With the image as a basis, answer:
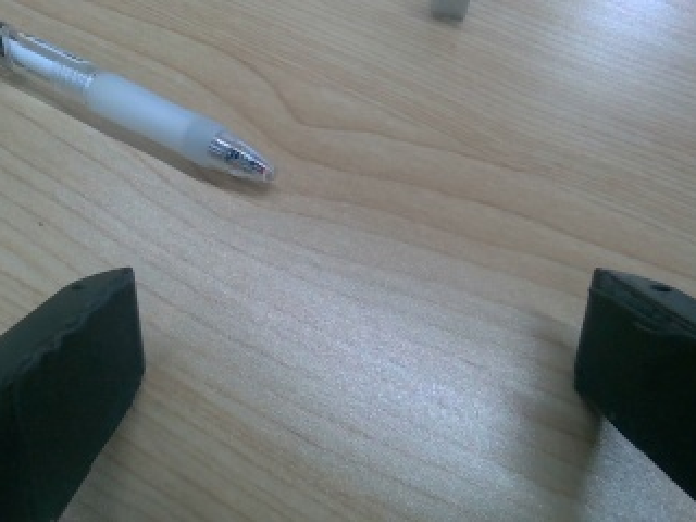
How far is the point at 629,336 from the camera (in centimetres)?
7.6

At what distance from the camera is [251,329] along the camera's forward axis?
10.1 centimetres

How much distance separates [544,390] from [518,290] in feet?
0.073

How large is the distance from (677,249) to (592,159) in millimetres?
30

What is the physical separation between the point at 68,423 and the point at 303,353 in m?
0.048

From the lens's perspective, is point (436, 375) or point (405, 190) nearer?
point (436, 375)

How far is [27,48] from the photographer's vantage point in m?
0.123

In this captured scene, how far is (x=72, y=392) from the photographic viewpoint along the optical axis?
62 mm

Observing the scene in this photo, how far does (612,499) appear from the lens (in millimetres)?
91

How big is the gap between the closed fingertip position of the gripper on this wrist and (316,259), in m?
0.011

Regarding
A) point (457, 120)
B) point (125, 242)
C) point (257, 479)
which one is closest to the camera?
point (257, 479)

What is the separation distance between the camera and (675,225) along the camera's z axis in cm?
12.0

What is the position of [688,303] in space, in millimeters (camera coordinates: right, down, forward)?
(51, 6, 74)

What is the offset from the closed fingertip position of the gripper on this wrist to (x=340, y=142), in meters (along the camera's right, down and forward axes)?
(-0.003, -0.038, 0.013)

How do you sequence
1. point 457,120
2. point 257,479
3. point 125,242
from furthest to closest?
1. point 457,120
2. point 125,242
3. point 257,479

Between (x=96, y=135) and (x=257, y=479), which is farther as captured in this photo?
(x=96, y=135)

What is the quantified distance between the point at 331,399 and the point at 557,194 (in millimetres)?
76

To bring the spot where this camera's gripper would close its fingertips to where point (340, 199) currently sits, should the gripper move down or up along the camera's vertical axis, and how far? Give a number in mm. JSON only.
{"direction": "up", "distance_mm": 22}

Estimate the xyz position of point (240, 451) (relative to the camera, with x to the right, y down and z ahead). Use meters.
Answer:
(-0.021, 0.037, 0.090)

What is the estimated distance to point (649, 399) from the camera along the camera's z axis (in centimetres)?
7.4

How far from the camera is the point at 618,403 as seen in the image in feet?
0.260

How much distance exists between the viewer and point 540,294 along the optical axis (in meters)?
0.109

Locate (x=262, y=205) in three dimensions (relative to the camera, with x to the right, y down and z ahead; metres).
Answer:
(-0.021, -0.014, 0.116)

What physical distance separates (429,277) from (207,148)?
0.200ft

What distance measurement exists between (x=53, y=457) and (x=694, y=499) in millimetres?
87

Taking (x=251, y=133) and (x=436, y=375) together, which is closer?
(x=436, y=375)

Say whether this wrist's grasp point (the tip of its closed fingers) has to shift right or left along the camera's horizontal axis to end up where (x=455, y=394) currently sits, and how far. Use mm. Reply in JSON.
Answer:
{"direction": "right", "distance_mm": 21}
